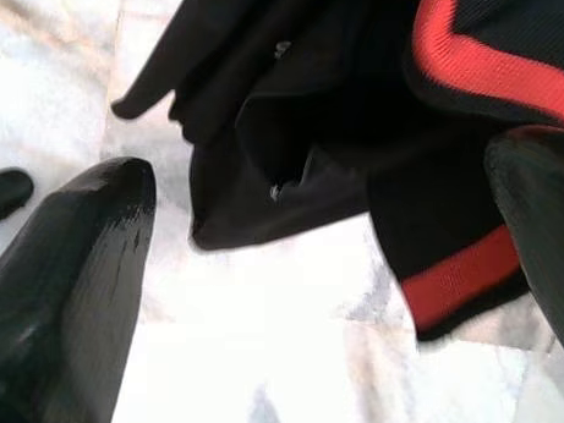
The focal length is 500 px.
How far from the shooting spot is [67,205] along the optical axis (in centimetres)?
7.0

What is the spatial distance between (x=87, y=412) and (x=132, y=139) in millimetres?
822

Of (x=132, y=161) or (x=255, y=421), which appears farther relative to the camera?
(x=255, y=421)

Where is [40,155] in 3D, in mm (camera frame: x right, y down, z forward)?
(-395, -91, 790)

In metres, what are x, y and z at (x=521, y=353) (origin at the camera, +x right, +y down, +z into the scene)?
(0.473, 0.280, 1.010)

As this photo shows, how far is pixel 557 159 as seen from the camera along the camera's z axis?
3.26 inches

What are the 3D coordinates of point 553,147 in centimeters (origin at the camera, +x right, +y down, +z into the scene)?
(4.7, -1.1, 8.6)

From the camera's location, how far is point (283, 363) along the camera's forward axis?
2.854ft

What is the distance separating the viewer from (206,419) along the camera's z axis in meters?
0.82

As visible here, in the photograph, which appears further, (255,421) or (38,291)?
(255,421)

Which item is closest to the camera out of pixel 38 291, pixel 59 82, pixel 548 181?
pixel 38 291

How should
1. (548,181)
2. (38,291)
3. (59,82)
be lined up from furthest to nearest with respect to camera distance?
(59,82) > (548,181) > (38,291)

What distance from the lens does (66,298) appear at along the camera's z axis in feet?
0.20

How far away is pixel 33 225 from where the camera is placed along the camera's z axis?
0.07 meters

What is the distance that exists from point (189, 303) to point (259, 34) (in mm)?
723

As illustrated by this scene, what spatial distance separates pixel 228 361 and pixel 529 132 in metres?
0.81

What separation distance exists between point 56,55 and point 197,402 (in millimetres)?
635

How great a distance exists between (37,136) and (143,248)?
810 millimetres

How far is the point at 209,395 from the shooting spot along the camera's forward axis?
827 millimetres

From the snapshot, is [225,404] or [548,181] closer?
[548,181]

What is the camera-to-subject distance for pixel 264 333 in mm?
869

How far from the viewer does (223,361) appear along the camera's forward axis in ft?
2.76
